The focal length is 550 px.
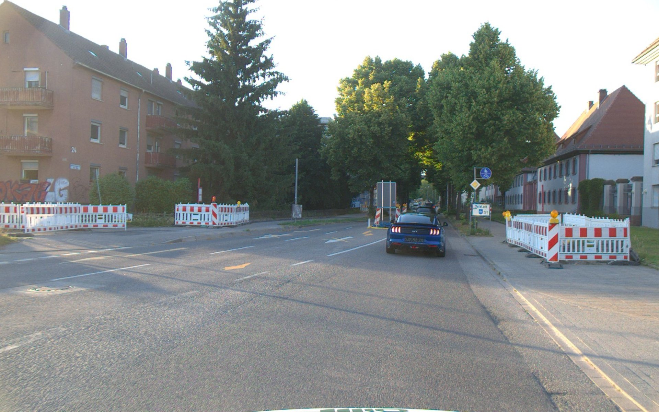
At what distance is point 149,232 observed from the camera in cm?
2183

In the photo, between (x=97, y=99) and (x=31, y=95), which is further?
(x=97, y=99)

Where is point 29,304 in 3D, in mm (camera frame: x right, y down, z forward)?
(-4294, 1368, 7799)

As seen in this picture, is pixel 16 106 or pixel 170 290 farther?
pixel 16 106

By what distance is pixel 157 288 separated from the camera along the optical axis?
9.50 metres

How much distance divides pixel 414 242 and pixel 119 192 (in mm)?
22539

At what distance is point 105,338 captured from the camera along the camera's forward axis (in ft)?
19.8

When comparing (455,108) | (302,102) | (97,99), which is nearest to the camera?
(455,108)

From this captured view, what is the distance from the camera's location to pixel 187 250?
653 inches

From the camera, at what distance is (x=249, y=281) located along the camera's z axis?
10.6 meters

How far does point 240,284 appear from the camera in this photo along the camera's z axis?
34.0 feet

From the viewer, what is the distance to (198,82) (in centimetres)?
4224

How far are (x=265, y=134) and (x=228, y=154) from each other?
451 centimetres

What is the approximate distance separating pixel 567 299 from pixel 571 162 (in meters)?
55.0

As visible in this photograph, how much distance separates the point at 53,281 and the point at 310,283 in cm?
470

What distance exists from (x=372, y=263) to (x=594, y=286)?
556 cm

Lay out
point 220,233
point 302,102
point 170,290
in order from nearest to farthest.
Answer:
point 170,290 → point 220,233 → point 302,102

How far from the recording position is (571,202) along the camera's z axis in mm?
60094

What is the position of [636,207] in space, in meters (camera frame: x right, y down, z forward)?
(22.55, 0.36, 41.40)

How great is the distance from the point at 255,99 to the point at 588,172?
116ft

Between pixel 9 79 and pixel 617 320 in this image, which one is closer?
pixel 617 320

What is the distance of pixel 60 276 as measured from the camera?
10.8 metres

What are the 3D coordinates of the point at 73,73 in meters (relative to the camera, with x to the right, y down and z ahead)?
(-16.34, -7.68, 34.66)
